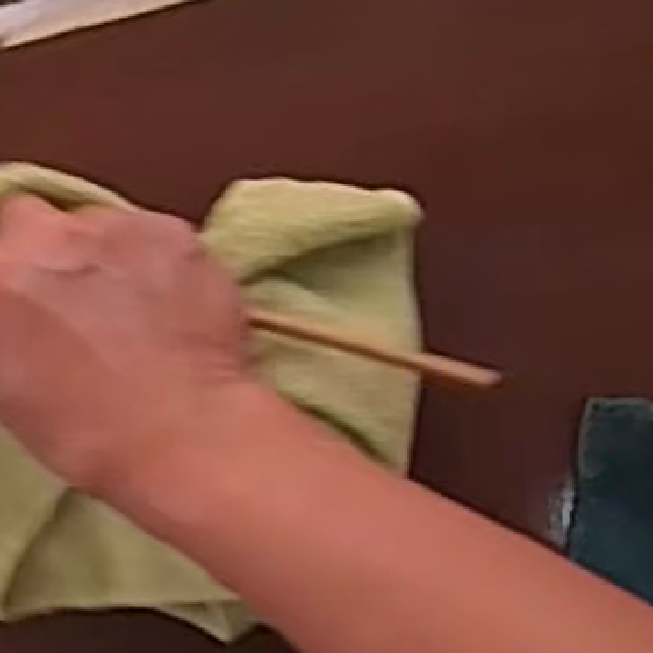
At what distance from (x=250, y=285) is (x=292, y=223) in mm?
23

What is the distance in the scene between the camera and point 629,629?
1.107 ft

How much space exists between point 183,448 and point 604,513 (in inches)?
5.95

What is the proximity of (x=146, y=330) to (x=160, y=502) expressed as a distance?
0.147 feet

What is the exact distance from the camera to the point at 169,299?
1.226ft

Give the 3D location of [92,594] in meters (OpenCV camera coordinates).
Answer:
(-0.073, 0.083, 0.432)

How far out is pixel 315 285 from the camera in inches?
16.53

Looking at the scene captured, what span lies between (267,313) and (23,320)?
0.252ft

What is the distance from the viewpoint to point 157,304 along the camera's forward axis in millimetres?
370

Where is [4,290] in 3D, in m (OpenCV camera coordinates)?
(-0.085, -0.009, 0.361)

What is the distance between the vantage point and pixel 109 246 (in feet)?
1.22

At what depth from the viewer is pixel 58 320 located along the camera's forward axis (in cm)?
36.1

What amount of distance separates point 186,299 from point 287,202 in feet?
0.20

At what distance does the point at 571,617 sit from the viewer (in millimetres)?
336

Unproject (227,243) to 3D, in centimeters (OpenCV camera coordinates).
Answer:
(-2.9, -2.5, 41.0)

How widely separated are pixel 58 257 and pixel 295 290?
3.17 inches

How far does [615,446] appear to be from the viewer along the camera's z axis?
444 mm

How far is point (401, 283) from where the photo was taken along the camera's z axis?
435 mm
